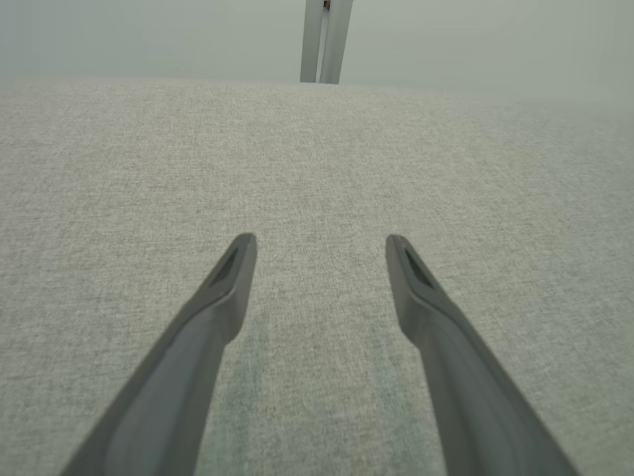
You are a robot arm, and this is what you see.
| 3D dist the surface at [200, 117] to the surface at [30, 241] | 138 millimeters |
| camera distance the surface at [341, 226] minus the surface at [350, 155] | -48 millimeters |
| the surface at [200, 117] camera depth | 233 millimeters |
